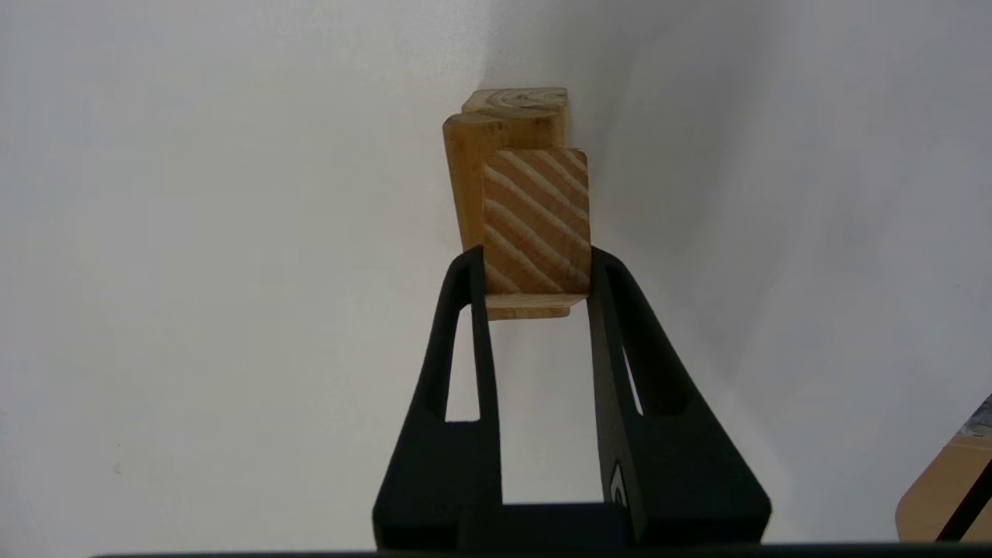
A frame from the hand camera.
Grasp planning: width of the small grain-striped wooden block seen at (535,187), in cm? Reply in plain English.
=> Side to side, the width of the small grain-striped wooden block seen at (535,187) is about 2.4 cm.
